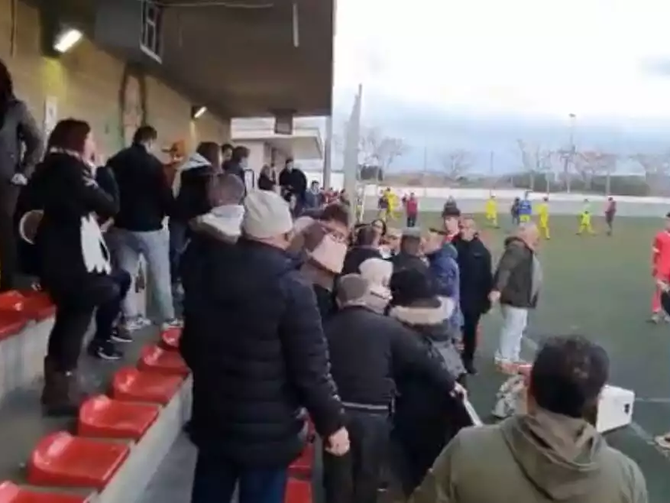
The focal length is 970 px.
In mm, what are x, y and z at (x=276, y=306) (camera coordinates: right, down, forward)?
(-205, 190, 3378)

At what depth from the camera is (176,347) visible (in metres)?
6.86

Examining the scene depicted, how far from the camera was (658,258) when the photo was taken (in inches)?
554

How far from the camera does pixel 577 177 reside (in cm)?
7478

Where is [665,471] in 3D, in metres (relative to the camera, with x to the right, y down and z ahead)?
(2.33, 1.55, 6.76)

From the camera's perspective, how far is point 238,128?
100ft

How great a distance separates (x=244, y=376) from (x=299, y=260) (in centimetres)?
253

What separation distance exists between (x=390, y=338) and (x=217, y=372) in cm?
136

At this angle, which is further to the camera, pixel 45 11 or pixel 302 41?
pixel 302 41

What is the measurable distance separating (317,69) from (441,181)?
6400cm

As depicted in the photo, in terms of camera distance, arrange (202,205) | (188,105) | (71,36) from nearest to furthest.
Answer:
(202,205), (71,36), (188,105)

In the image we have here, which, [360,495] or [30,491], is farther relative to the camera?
[360,495]

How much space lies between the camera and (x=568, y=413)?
230 centimetres

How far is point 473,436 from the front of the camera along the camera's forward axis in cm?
238

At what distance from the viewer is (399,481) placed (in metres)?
5.03

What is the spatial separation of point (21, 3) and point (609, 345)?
812cm

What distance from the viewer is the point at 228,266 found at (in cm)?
343

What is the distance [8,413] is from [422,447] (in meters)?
2.17

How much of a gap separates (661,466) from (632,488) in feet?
16.1

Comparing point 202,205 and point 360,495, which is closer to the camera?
point 360,495

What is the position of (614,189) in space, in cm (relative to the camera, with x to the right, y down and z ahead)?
(2152, -479, 7402)

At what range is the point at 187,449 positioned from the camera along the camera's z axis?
5901 millimetres

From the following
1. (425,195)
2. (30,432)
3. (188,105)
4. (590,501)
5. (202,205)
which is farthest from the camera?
(425,195)
